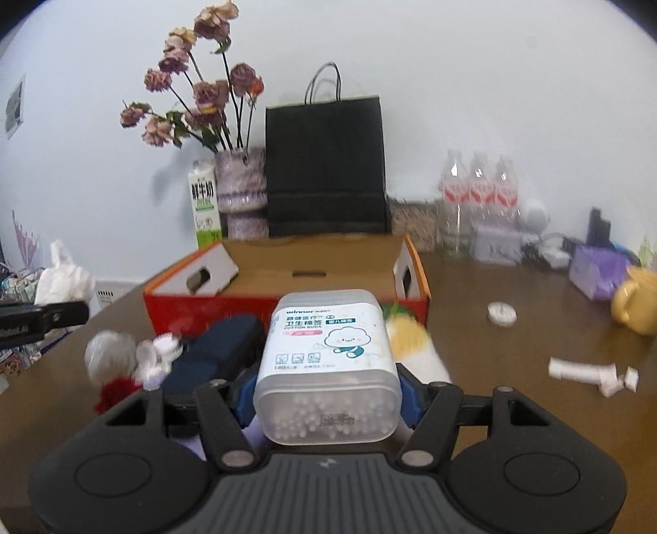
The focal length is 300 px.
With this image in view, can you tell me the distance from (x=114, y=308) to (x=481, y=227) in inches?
28.44

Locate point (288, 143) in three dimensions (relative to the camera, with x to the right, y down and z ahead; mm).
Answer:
(-85, -321, 581)

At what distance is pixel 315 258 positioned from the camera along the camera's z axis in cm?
51.1

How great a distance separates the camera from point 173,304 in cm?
31.8

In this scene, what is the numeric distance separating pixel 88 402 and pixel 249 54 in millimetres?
816

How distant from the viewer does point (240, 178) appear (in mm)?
622

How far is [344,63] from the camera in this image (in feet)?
1.828

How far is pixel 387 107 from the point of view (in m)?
0.589

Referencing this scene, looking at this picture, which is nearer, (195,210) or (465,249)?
(465,249)

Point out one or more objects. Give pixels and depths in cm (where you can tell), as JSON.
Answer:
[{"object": "purple pack", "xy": [596, 270]}, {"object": "plush toy", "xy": [415, 350], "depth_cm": 23.4}, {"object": "tissue", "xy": [64, 282]}, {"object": "navy case", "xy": [213, 355], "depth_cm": 23.7}, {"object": "yellow mug", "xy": [636, 300]}, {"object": "clear cotton bud box", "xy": [328, 362]}]

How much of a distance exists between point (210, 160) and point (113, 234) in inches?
23.61

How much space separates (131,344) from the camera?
0.966ft

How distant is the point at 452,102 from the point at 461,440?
0.671 meters

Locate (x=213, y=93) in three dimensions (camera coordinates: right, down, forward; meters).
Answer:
(-0.223, -0.395, 0.466)

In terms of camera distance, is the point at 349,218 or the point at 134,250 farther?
the point at 134,250

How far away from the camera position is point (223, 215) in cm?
72.3

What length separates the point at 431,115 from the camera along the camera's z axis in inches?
22.50

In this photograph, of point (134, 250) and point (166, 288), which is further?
point (134, 250)
